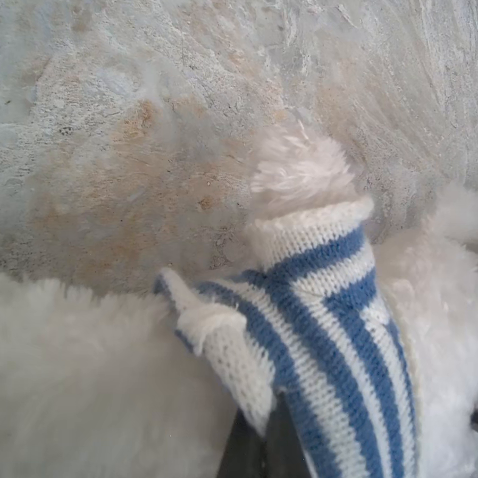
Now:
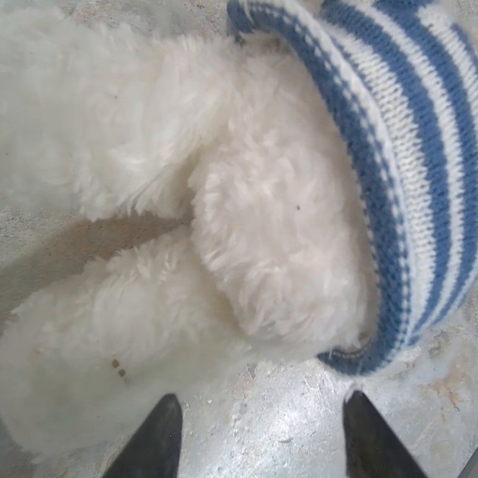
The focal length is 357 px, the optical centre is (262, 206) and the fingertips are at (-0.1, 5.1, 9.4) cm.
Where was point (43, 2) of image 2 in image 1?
[14, 50]
